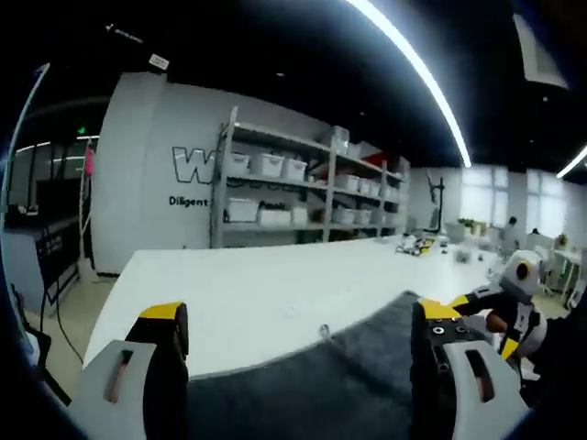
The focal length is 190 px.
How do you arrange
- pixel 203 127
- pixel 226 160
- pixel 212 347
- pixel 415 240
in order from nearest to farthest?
pixel 212 347
pixel 415 240
pixel 226 160
pixel 203 127

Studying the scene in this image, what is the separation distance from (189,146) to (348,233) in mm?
3217

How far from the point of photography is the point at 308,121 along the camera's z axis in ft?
10.469

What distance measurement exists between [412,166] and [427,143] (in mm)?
1615

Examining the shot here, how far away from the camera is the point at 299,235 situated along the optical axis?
3.218 m

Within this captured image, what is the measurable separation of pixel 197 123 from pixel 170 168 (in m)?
0.694

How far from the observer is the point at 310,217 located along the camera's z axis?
3.378m

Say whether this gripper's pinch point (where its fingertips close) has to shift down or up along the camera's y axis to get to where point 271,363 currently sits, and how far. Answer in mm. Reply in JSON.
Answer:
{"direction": "down", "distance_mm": 183}

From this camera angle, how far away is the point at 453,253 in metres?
1.150

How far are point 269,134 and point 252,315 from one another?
2124 millimetres

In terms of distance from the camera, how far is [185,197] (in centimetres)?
215.8

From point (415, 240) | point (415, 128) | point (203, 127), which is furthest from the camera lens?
point (415, 128)

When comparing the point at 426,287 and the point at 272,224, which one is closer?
the point at 426,287

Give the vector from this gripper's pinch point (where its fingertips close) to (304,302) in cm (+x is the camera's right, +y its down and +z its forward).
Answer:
(2.4, 16.9, 35.7)

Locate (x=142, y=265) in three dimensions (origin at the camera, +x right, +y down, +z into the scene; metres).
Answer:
(-0.558, 0.165, 0.527)

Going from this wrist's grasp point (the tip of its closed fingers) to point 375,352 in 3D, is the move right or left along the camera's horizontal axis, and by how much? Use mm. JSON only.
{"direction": "right", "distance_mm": 148}

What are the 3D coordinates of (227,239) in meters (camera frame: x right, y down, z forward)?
(-0.925, 0.267, 2.493)

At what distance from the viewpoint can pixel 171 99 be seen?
5.846ft

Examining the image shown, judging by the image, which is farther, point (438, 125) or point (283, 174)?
point (438, 125)

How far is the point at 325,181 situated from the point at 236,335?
3.197 metres

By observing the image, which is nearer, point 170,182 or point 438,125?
point 170,182

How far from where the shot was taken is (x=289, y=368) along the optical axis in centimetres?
24.1

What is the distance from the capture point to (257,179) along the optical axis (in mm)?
2080

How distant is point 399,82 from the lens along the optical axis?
75.39 inches

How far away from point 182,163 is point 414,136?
14.513ft

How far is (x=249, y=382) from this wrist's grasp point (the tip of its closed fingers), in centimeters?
20.8

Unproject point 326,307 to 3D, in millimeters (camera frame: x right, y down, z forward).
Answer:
(75, 227, 465)
